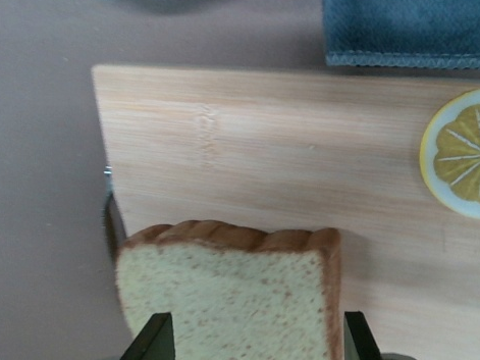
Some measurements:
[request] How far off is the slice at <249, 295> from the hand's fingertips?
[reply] 5.9 centimetres.
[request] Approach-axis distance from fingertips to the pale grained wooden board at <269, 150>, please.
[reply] 4.5 centimetres.
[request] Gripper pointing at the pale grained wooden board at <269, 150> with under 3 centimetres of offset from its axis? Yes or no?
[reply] No.
